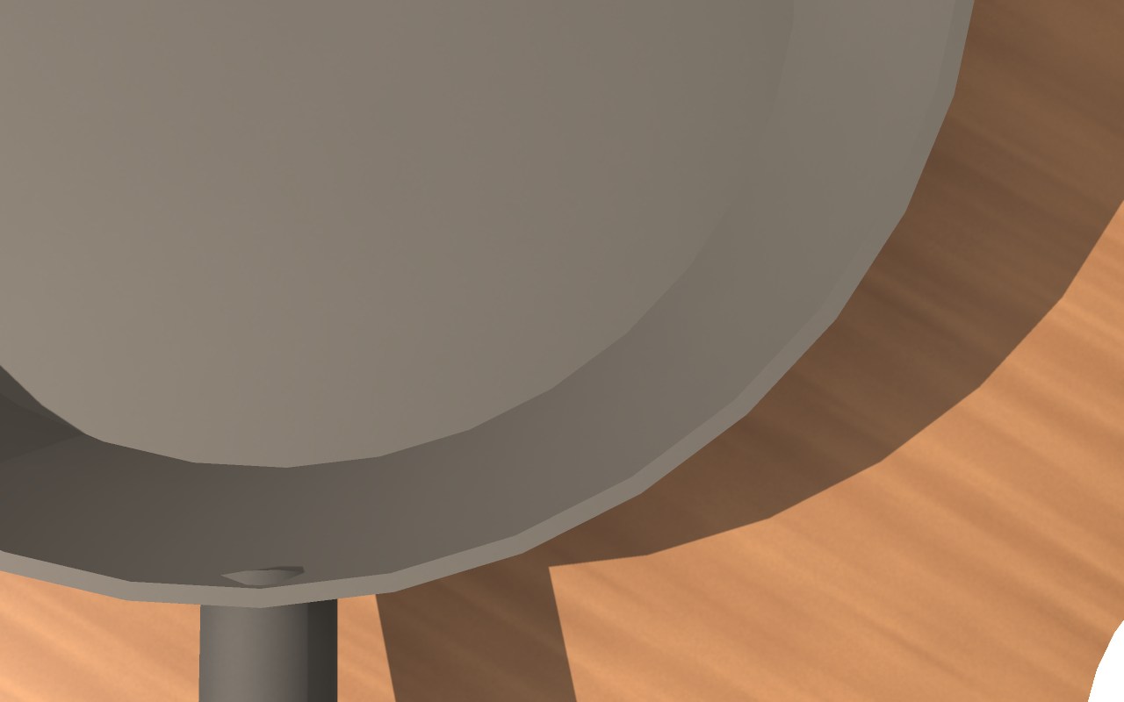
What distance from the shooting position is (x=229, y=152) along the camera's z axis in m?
0.451

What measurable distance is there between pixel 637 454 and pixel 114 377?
0.325 feet

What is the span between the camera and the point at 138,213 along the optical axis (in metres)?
0.449

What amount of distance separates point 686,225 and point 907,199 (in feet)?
0.174

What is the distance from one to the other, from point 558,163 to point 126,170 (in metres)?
0.076

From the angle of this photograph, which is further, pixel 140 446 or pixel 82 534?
pixel 140 446

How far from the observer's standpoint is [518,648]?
44.0cm

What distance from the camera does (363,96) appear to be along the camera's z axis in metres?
0.452

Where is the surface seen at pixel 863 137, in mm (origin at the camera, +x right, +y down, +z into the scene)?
(50, -36, 422)

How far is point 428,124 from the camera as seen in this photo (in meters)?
0.451

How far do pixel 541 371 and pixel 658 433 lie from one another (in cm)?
4.3

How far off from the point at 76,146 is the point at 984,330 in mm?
164

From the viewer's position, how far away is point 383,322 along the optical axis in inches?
17.54

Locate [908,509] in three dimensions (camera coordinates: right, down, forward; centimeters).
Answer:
(6.1, 2.8, 44.4)

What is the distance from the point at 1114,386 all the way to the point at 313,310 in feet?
0.465

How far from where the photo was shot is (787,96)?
0.449m

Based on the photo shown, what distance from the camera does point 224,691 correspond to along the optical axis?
0.394 m

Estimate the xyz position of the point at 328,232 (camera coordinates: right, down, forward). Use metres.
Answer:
(-0.041, -0.021, 0.448)

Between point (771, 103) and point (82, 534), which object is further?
point (771, 103)

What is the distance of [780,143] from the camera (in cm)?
44.5
